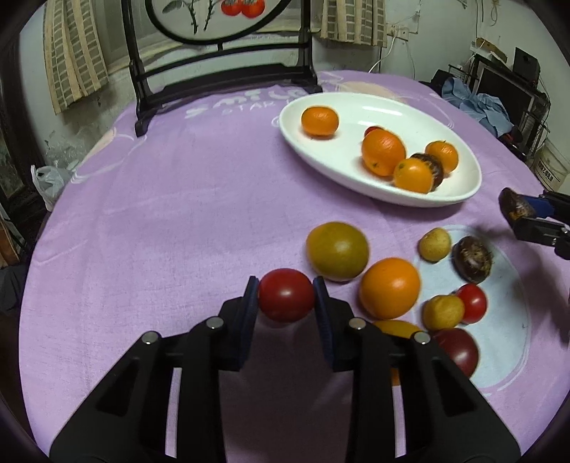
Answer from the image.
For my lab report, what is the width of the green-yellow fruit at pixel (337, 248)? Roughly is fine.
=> Approximately 0.04 meters
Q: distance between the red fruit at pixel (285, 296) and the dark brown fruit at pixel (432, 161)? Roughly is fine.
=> Approximately 0.19 meters
